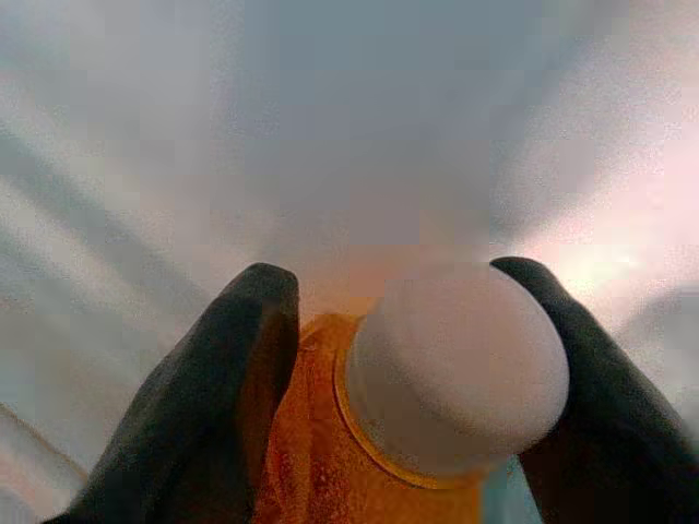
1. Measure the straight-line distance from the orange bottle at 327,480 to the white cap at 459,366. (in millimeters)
32
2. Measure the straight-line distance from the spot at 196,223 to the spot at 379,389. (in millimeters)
73
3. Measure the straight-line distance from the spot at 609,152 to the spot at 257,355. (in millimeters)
85
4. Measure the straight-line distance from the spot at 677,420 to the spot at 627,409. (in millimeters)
6
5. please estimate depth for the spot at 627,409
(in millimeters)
59
